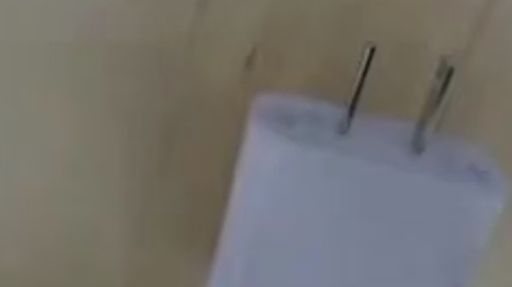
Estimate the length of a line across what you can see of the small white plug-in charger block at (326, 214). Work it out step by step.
Actual size ≈ 4.0 cm
Edge pixels: (231, 190), (480, 255)
Apparent size = √((480 − 231)² + (255 − 190)²) = 257 px
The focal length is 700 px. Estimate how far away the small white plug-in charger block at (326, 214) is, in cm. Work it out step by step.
Depth = focal length × actual size / apparent size = 700 × 4.0 / 257 = 10.9 cm
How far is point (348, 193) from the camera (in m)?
0.10
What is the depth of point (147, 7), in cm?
11.9
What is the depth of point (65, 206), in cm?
13.6
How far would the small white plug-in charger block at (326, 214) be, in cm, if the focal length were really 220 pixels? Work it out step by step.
Depth = focal length × actual size / apparent size = 220 × 4.0 / 257 = 3.4 cm
